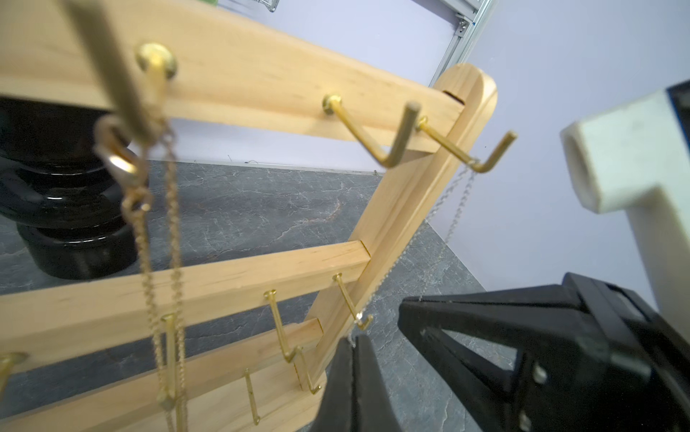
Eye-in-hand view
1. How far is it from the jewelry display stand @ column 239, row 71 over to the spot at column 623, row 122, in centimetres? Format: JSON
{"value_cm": 10.1}
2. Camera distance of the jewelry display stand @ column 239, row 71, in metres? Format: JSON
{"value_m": 0.057}
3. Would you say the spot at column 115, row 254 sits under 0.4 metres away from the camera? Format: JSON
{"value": true}
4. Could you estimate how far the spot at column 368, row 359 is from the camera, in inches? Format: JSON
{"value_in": 3.1}
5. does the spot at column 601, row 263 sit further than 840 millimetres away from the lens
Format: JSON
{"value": false}
